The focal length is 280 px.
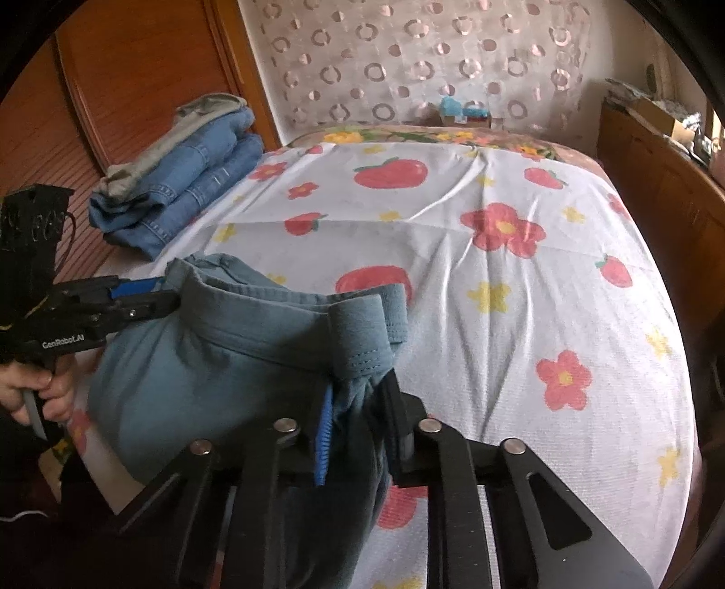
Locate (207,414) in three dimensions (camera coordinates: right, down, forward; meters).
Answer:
(-0.075, 0.058, 0.119)

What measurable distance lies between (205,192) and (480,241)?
30.8 cm

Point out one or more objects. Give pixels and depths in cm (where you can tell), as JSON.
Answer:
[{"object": "curtain", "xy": [416, 59]}, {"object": "white sheet", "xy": [521, 280], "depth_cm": 15.1}]

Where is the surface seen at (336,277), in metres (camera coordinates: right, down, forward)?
(-0.012, -0.014, 0.181)

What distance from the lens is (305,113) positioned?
5.844ft

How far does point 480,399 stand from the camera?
11.4 cm

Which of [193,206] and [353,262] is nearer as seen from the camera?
[353,262]

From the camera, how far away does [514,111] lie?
4.207 feet

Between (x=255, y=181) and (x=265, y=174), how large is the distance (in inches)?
0.71

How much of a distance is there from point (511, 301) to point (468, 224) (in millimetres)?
75

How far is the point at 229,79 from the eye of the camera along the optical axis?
2.779 ft

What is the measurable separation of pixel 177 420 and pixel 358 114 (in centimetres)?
212.7

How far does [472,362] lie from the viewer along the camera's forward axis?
0.127m

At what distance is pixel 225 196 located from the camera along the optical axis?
312 mm

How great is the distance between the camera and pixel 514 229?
0.181 meters

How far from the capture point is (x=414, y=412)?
8.4cm

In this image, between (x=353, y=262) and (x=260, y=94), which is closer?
(x=353, y=262)
